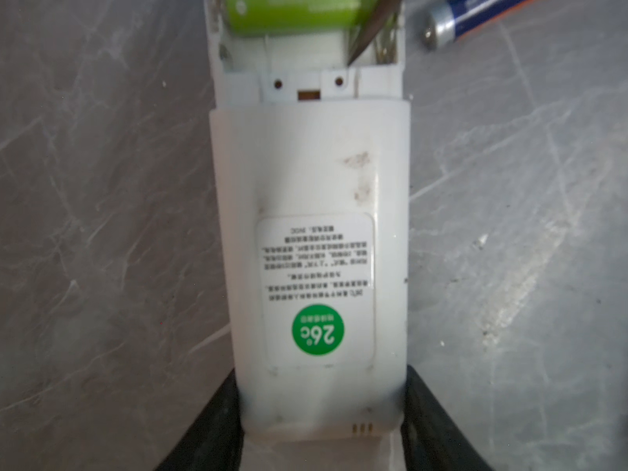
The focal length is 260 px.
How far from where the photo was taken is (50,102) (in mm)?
115

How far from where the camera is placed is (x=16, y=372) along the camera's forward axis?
15.8 cm

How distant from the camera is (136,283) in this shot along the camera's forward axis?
0.399 feet

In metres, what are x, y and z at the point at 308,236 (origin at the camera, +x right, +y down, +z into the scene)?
(-0.001, 0.000, 0.071)

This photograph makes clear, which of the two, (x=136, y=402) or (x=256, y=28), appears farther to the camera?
(x=136, y=402)

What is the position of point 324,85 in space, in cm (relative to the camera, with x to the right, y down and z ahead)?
(0.3, -3.7, 6.9)

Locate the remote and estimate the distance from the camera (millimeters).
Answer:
(310,183), 69 millimeters

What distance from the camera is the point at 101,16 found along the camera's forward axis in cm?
10.1

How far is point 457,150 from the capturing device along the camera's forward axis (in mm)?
78

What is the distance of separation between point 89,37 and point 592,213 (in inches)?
7.14

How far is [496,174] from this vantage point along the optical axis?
7.6 cm

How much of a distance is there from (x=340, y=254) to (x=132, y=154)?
9.5cm

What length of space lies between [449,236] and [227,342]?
9.6 centimetres

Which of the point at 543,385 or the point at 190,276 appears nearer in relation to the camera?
the point at 543,385

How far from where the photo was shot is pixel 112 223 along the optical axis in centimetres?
11.9

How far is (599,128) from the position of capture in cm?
6.8

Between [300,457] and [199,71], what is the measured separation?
150 mm
